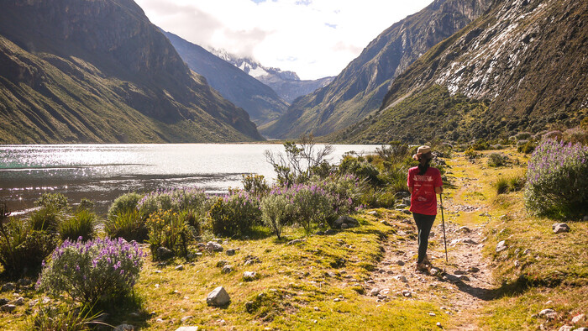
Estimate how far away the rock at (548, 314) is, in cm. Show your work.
Edges: (538, 313), (557, 314)
True size ~ 27.9 cm
Size in pixels = sqrt((557 - 538)**2 + (314 - 313)**2) = 19 px
Focal length ~ 290 px
Depth = focal length * true size / size in pixels = 290 * 27.9 / 19 = 425.8 cm
